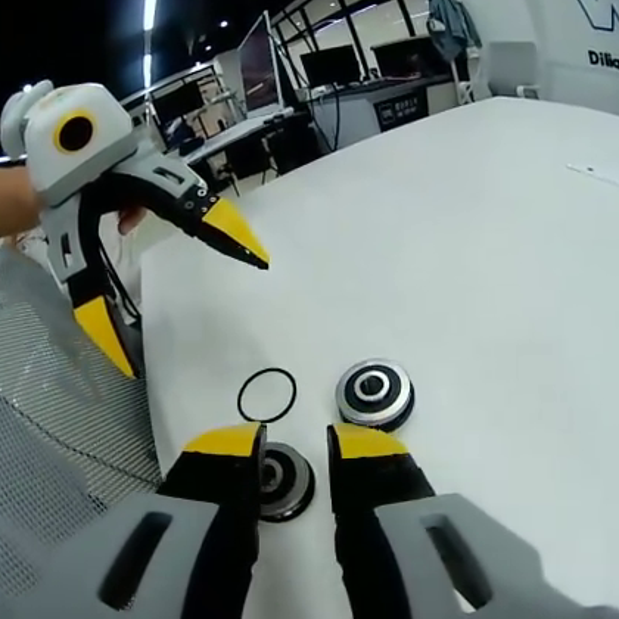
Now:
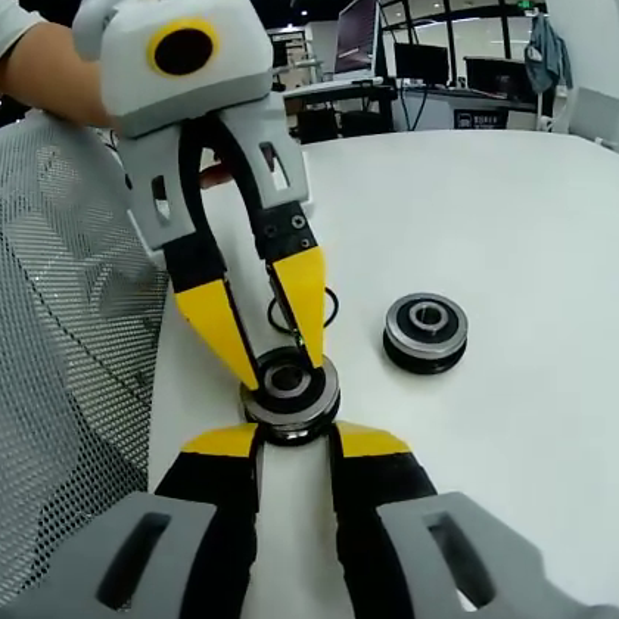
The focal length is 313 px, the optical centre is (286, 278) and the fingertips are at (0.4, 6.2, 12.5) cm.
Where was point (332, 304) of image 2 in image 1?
[290, 387]
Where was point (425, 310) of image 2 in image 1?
[367, 381]
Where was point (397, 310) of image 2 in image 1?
[343, 386]
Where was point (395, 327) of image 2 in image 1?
[345, 405]
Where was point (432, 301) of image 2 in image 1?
[373, 369]
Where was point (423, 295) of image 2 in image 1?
[364, 364]
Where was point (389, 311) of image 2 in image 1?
[337, 389]
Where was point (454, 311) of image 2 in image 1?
[396, 373]
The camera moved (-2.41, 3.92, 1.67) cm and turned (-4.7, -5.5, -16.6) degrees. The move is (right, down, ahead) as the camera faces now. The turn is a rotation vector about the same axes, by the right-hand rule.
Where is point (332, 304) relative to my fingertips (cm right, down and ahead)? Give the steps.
Match in image 1: (290, 387)
Lens distortion: too large to triangulate
Depth: about 18.8 cm
Right of the camera = (x - centre x) * depth / focal length = (332 - 286) * 18.8 / 313 = 2.8 cm
Down from the camera = (y - centre y) * depth / focal length = (304 - 278) * 18.8 / 313 = 1.6 cm
From the fingertips = (right, down, depth) - fingertips = (2.8, 1.6, 18.8) - (0.4, 6.2, 12.5) = (2.4, -4.6, 6.3) cm
Between the fingers? no
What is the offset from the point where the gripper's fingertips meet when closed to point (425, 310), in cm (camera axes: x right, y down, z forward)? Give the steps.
Match in image 1: (367, 381)
Lens distortion: too large to triangulate
Depth: about 14.2 cm
Right of the camera: about 6.8 cm
Down from the camera: about 1.6 cm
From the fingertips = (right, down, depth) - fingertips = (6.8, 1.6, 14.2) - (0.4, 6.2, 12.5) = (6.4, -4.6, 1.7) cm
Between the fingers? no
